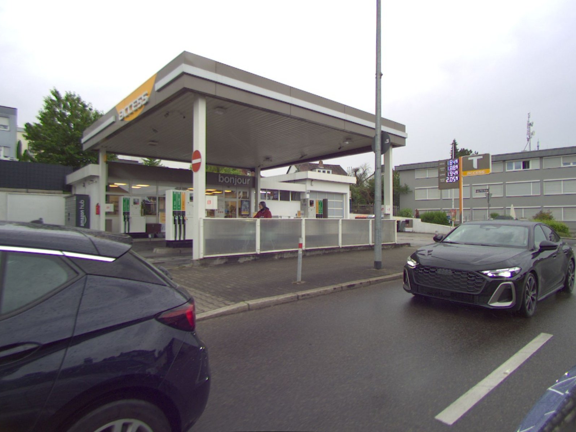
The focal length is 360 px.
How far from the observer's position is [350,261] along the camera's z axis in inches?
407

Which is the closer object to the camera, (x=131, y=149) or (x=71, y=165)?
(x=131, y=149)

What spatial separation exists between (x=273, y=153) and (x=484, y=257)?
1426 cm

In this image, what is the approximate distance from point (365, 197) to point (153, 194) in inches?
1574

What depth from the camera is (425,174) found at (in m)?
55.5

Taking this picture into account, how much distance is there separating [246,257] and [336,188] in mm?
18934

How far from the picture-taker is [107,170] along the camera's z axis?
658 inches

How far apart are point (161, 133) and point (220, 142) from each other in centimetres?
274

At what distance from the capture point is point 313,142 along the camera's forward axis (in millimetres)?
16538

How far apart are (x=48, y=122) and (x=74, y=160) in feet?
9.48

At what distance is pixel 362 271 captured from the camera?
862 cm

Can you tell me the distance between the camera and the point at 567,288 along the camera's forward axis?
752 centimetres

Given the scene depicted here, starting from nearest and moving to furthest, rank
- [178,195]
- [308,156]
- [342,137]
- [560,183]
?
[178,195]
[342,137]
[308,156]
[560,183]

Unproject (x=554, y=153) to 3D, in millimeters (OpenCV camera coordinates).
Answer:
(32890, -7492, 45648)

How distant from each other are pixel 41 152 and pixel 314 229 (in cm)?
2186

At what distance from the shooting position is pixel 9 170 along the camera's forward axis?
61.3 feet

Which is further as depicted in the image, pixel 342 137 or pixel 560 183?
pixel 560 183

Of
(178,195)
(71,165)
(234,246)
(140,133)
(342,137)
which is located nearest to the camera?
(234,246)

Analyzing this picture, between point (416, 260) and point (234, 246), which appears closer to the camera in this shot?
point (416, 260)

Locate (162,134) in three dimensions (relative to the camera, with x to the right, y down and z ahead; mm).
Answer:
(-5146, -3220, 14461)

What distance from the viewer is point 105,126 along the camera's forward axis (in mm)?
13732

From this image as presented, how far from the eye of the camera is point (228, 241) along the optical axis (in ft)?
32.2

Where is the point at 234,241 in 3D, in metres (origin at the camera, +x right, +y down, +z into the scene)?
(-1.49, 0.69, 9.93)
